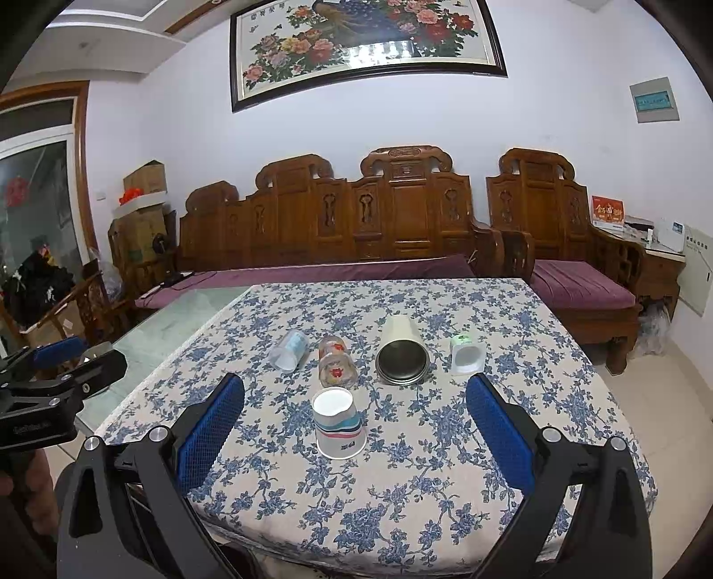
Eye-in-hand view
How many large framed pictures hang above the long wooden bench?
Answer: There is one large framed picture.
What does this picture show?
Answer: A gripper with blue-padded jaws reaches toward a group of cups on a cloth-covered table in a room with carved wooden furniture.
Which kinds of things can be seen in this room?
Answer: Cups, a table with a patterned cloth, carved wooden seats, a framed picture and cardboard boxes are in view.
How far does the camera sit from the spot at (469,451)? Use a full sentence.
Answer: Seen from the camera, the spot at (469,451) lies at a depth of 30.9 cm.
